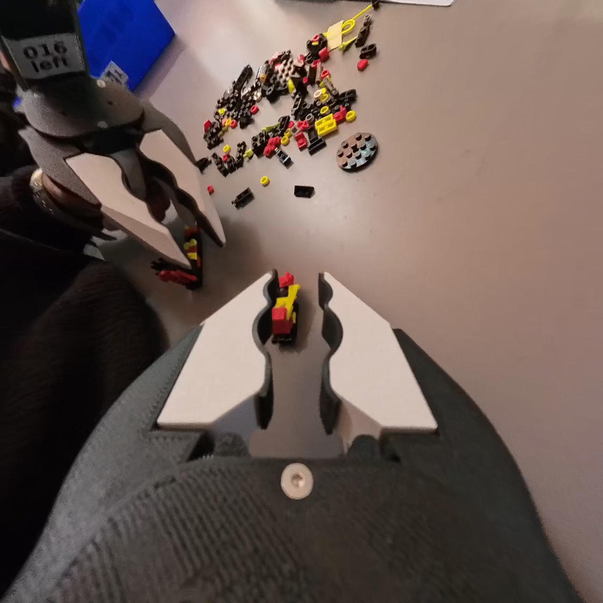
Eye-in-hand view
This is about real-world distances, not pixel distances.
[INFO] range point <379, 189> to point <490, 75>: 0.097 m
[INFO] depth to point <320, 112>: 0.233 m
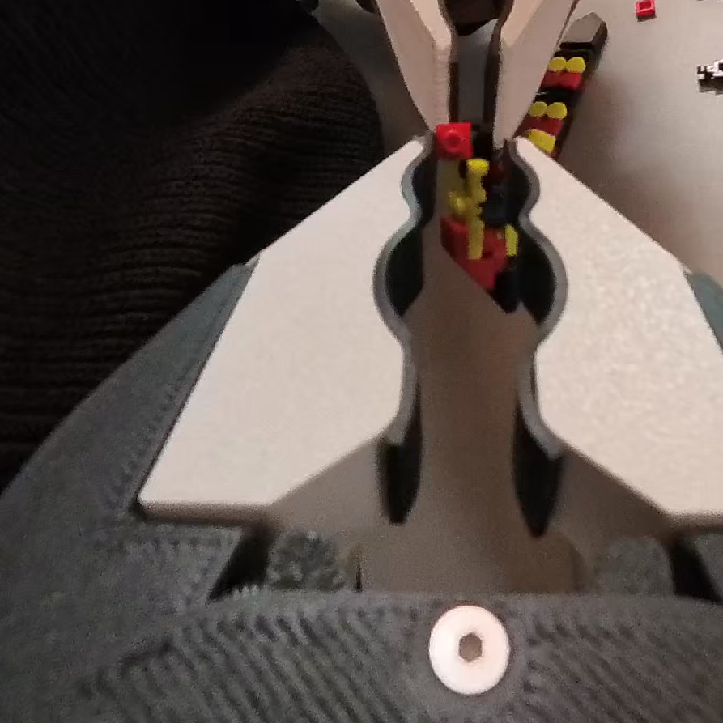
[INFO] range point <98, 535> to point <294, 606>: 0.023 m
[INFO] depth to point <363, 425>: 0.076 m
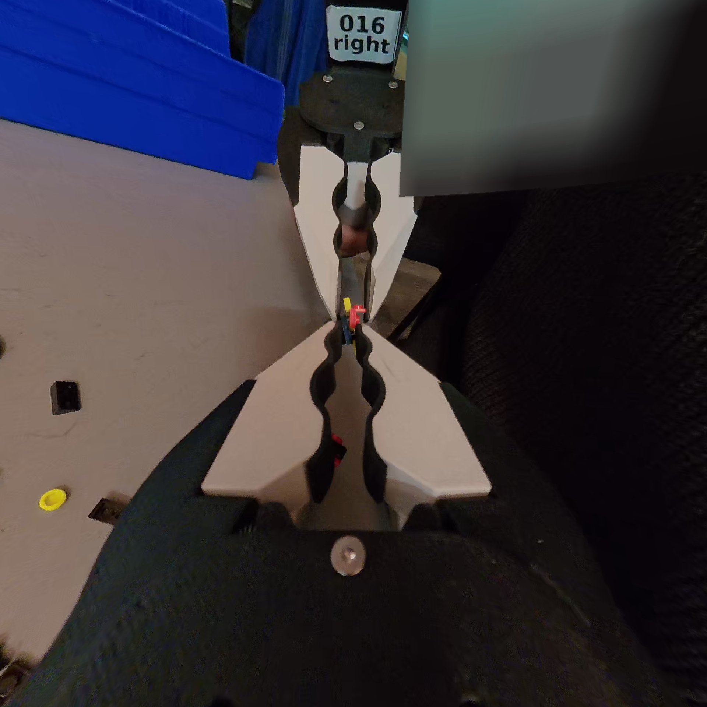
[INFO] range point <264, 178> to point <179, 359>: 0.282 m
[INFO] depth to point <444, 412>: 0.084 m
